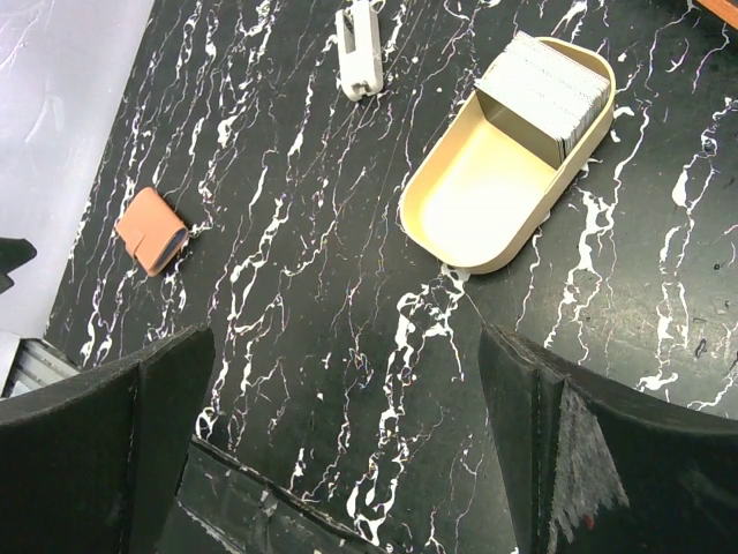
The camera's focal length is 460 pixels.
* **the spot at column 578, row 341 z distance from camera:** 34 cm.
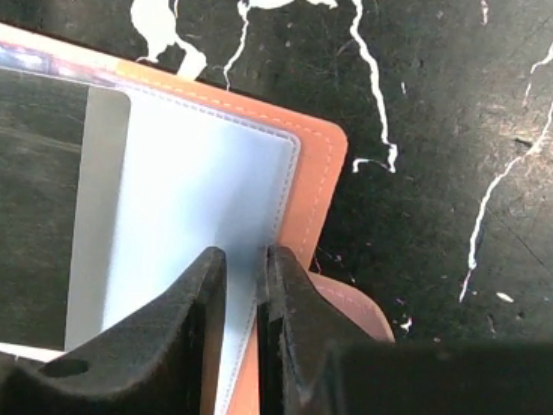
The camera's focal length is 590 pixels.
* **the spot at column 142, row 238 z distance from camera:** 16 cm.
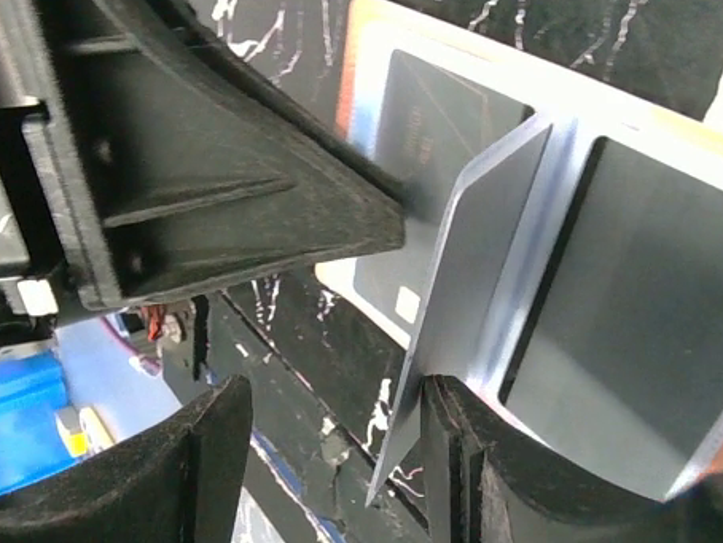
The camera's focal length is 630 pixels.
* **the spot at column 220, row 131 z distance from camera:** 16 cm.
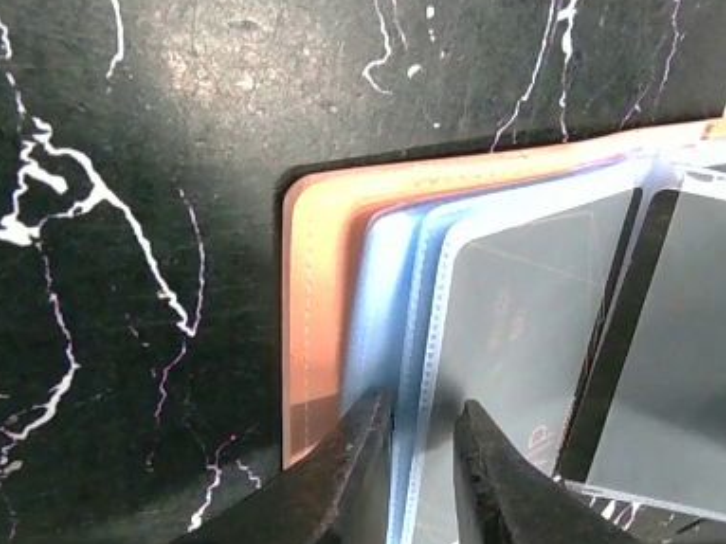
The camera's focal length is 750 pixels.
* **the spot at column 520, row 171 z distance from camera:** 14 cm.
